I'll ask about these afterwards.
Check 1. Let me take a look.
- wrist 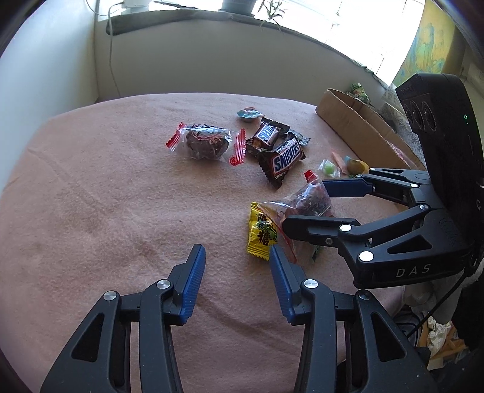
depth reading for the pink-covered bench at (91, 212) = 12.7cm
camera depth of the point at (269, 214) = 13.3cm
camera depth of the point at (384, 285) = 6.5cm
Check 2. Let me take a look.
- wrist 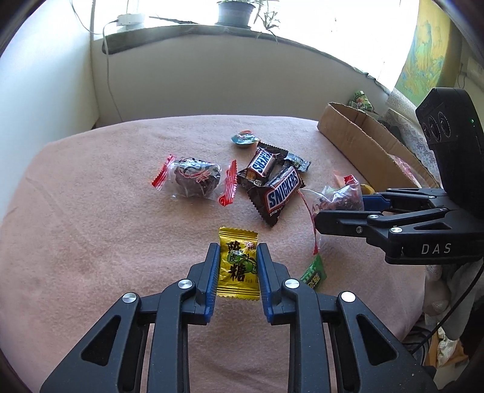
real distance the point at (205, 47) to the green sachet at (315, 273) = 68.7cm
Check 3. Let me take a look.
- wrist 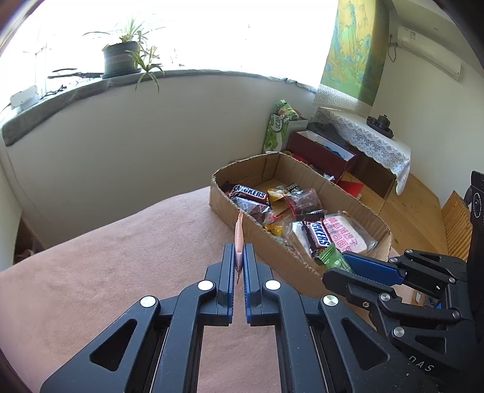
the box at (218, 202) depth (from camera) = 25.6cm
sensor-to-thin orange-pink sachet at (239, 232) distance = 12.4cm
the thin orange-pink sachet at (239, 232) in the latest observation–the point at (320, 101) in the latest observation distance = 120.5cm
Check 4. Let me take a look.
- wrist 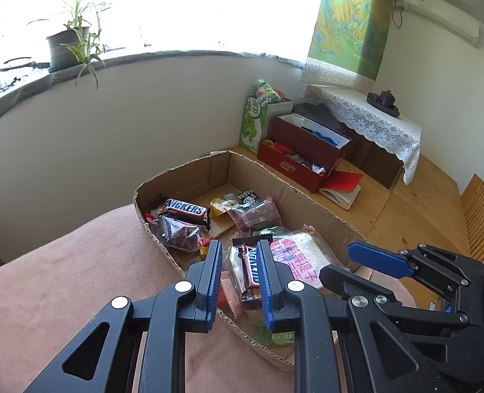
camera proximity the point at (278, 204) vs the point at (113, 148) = The point at (278, 204)
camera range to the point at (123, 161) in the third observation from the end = 19.8cm
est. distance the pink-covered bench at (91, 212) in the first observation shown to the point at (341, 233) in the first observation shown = 19.3cm
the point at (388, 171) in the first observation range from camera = 14.5cm
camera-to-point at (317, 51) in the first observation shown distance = 56.6cm
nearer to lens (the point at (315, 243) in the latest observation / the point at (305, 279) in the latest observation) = The point at (305, 279) in the latest observation
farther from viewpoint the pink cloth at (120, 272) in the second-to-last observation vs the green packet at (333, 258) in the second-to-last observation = The pink cloth
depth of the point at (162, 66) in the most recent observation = 52.5cm
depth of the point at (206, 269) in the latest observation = 9.2cm
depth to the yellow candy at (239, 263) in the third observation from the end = 11.1cm
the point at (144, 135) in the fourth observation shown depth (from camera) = 62.9cm
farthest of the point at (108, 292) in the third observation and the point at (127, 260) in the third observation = The point at (127, 260) in the third observation
